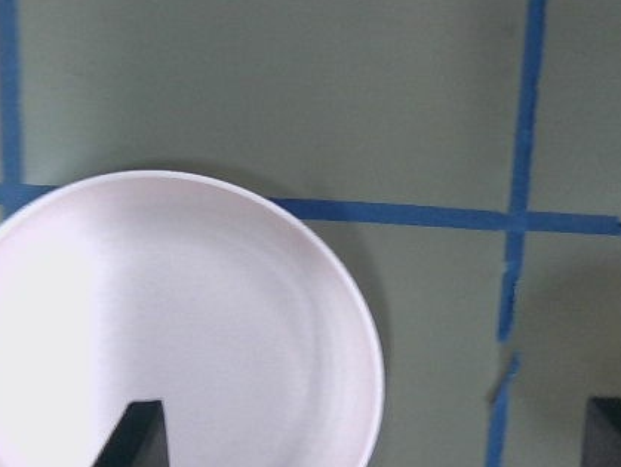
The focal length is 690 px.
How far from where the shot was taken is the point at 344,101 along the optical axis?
329 millimetres

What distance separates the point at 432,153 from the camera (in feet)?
1.10

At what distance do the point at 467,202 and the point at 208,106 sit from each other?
133 millimetres

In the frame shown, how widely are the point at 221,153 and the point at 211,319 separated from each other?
79 mm

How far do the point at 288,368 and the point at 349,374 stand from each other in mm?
31

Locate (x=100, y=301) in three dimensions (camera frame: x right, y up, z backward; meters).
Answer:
(-0.098, -0.032, -0.326)

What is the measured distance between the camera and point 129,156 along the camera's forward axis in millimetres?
323

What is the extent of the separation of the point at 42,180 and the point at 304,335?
142 mm

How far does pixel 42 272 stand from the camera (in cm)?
31.4

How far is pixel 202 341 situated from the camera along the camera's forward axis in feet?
1.10

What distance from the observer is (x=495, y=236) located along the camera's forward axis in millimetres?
346

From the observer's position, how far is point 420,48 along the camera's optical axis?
0.33 meters

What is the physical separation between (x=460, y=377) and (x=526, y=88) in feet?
0.49

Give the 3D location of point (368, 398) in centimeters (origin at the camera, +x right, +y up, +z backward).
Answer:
(2.8, -7.8, -32.8)

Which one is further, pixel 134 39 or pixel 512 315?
pixel 512 315

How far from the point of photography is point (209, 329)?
334mm

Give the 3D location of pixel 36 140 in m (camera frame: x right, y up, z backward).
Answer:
(-0.124, 0.042, -0.318)

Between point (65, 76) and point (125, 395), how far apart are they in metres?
0.15

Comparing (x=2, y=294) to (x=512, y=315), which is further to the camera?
(x=512, y=315)

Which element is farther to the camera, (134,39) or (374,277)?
(374,277)

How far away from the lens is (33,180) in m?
0.32
